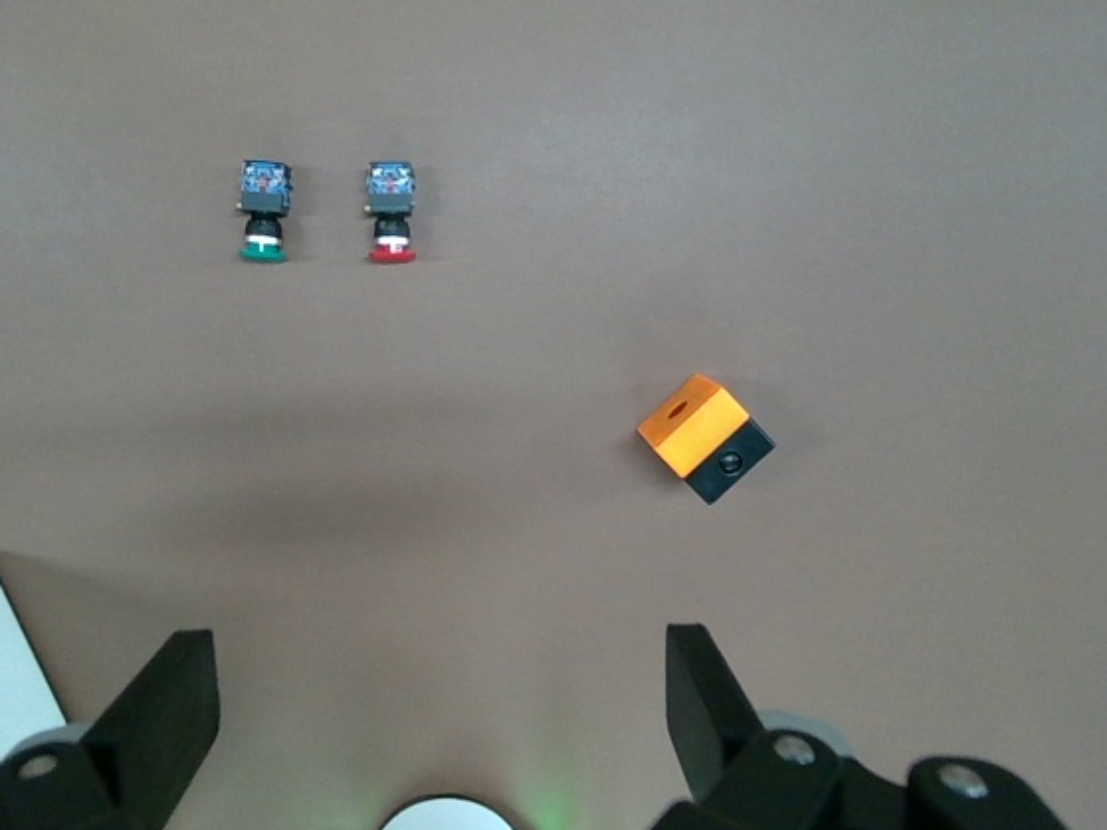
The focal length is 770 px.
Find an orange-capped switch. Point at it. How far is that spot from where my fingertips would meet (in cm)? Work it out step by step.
Where the fingertips would meet: at (441, 640), depth ~ 16.4 cm
Orange-capped switch: at (705, 436), depth ~ 59.5 cm
Forward = object depth - fingertip depth = 59.5 - 16.4 = 43.1 cm
Right of the fingertips ~ 17.7 cm
Down from the fingertips ~ -0.1 cm
Straight-line distance = sqrt(forward**2 + right**2 + down**2) = sqrt(43.1**2 + 17.7**2 + (-0.1)**2) = 46.6 cm
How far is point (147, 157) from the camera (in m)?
0.636
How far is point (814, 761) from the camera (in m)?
0.101
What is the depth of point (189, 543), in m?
0.685
